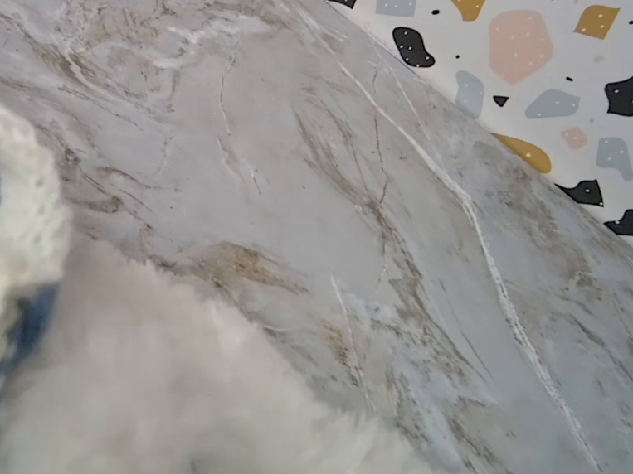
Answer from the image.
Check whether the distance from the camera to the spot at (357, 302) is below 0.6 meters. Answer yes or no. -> Yes
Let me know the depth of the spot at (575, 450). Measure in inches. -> Estimated at 15.4 inches.
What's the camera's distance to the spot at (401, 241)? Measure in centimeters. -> I'd estimate 41.1 centimeters.
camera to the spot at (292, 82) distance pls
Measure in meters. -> Somewhere near 0.448 meters.
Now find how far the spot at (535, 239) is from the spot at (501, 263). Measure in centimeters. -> I'd say 5.9 centimeters.
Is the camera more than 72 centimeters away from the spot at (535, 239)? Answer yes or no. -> No
